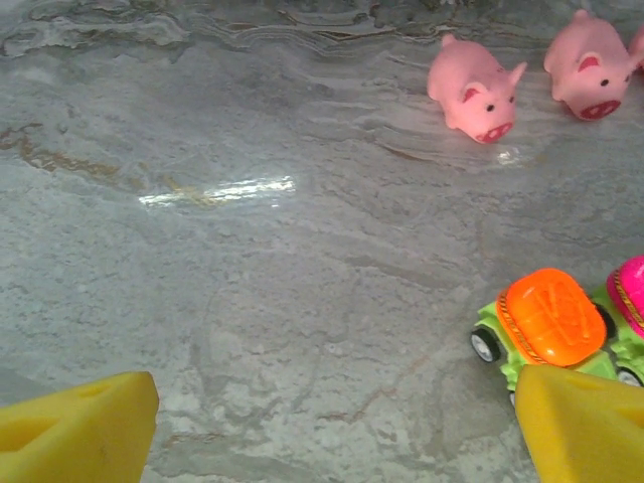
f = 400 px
Input: How far off are the gripper fingertips from the orange-topped toy at [544, 321] (centimetres)? Answer in a sentence.
Output: The orange-topped toy at [544, 321] sits 7 centimeters from the gripper's fingertips.
